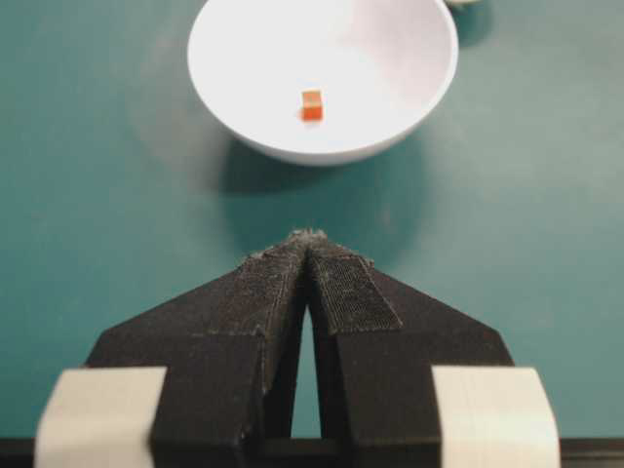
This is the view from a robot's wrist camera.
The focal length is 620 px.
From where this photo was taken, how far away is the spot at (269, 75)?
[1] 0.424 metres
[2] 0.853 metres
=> [1]
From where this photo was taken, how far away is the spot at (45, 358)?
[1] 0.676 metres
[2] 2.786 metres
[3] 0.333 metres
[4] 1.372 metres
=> [3]
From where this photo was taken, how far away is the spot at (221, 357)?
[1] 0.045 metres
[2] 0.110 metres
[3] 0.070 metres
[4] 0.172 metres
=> [3]
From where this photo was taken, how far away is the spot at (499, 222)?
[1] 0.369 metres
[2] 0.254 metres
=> [1]
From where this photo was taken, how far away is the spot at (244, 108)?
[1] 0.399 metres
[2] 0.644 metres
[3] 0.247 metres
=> [1]
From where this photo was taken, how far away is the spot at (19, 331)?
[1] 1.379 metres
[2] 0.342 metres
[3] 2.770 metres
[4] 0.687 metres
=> [2]
